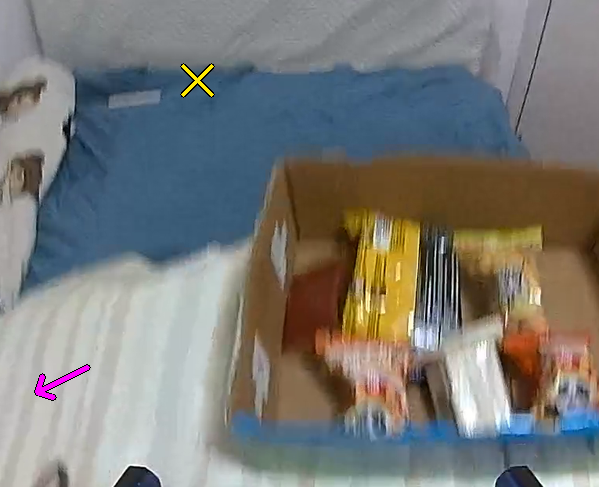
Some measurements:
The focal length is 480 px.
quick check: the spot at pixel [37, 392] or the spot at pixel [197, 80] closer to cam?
the spot at pixel [37, 392]
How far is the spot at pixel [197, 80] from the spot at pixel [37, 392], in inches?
around 50.0 in
